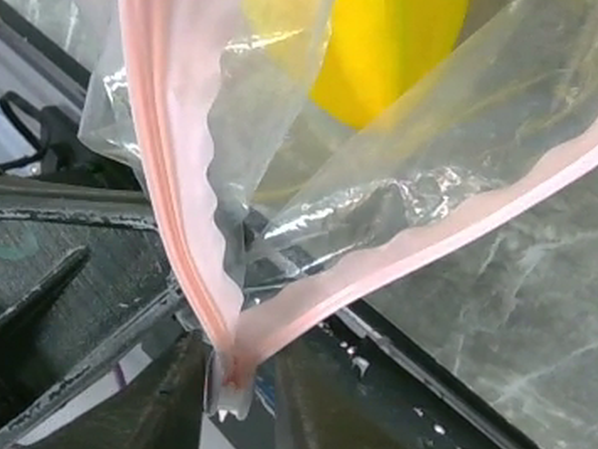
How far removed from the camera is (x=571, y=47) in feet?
0.621

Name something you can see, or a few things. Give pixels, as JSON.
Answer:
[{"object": "pale pink zipper", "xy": [160, 120]}]

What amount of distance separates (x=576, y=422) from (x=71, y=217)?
0.580 feet

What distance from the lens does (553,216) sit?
216 mm

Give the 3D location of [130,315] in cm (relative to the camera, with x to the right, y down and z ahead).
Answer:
(-3.9, 2.1, 15.2)

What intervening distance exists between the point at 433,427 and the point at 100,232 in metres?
0.176

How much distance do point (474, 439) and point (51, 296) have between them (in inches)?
6.94

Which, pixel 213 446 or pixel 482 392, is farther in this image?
pixel 213 446

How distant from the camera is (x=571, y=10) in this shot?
7.38 inches

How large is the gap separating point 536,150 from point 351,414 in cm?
13.0

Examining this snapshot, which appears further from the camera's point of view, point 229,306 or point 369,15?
point 369,15

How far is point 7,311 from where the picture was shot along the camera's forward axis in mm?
157

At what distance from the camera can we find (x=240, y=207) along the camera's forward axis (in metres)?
0.151

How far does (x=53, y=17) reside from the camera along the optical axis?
0.454 metres

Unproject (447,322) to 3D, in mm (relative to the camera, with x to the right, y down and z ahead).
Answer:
(56, 38, 256)

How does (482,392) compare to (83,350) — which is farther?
(482,392)

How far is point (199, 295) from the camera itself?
0.135 meters

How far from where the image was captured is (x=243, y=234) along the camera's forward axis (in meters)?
0.150
